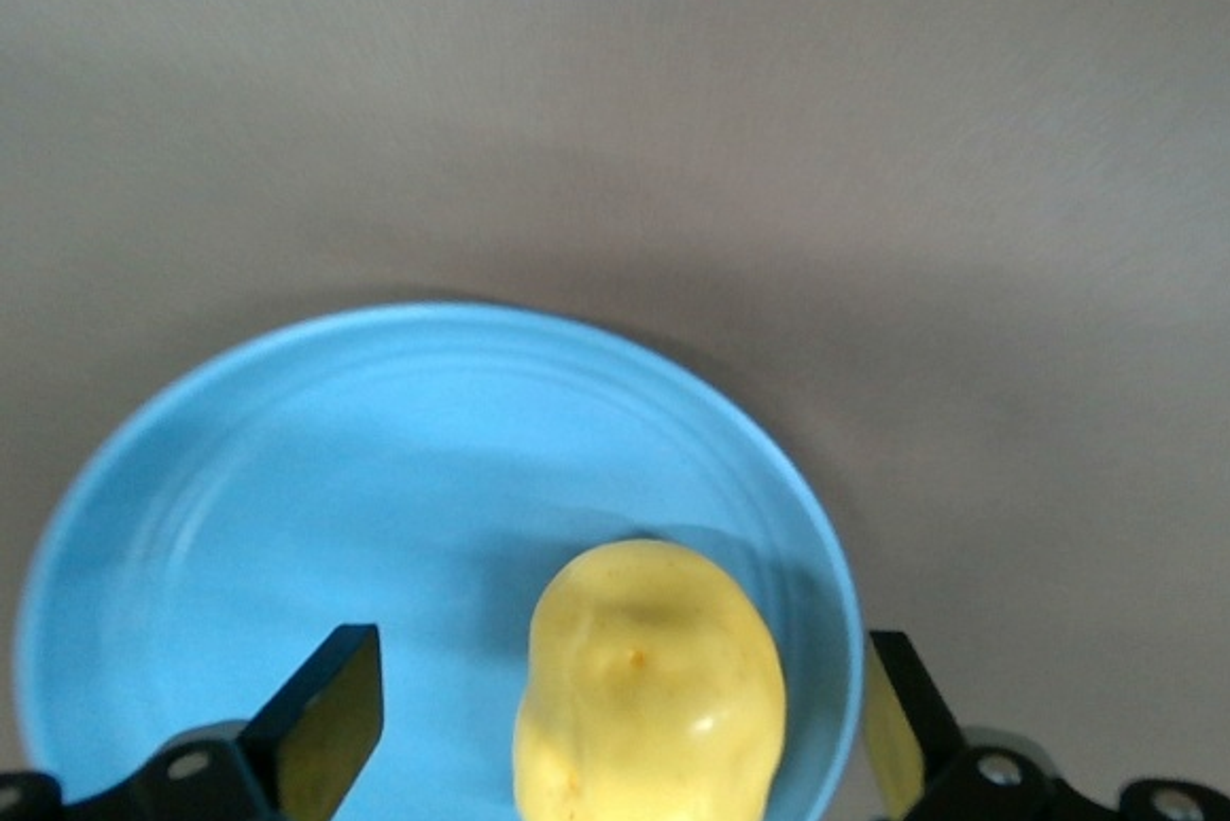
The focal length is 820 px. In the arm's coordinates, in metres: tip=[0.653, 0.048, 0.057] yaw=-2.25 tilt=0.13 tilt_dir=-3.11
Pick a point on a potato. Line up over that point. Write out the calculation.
Potato: pixel (647, 696)
Going straight down, the gripper lands at: (627, 611)
Gap right in the image ≈ 0.003 m
Gap up in the image ≈ -0.013 m
Image right, in the arm's axes = (cos(yaw), sin(yaw)) = (cos(-2.25), sin(-2.25)) = (-0.628, -0.778)
Image up, in the arm's axes = (-sin(yaw), cos(yaw)) = (0.778, -0.628)
Move = gap right × image right + gap up × image up = 0.003 × (-0.628, -0.778) + (-0.013) × (0.778, -0.628) = (-0.012, 0.006) m
Target = tip + move = (0.653, 0.048) + (-0.012, 0.006) = (0.641, 0.054) m
Distance to move = √((-0.012)² + 0.006²) = 0.013 m
Lined up already (within 0.02 m)? 0.013 < 0.02, so yes
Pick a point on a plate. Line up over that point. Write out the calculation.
Plate: pixel (321, 497)
Going straight down, the gripper lands at: (627, 611)
Gap right in the image ≈ -0.074 m
Gap up in the image ≈ 0.016 m
Image right, in the arm's axes = (cos(yaw), sin(yaw)) = (cos(-2.25), sin(-2.25)) = (-0.628, -0.778)
Image up, in the arm's axes = (-sin(yaw), cos(yaw)) = (0.778, -0.628)
Move = gap right × image right + gap up × image up = -0.074 × (-0.628, -0.778) + 0.016 × (0.778, -0.628) = (0.059, 0.048) m
Target = tip + move = (0.653, 0.048) + (0.059, 0.048) = (0.712, 0.096) m
Distance to move = √(0.059² + 0.048²) = 0.076 m
Lined up already (within 0.02 m)? 0.076 ≥ 0.02, so no
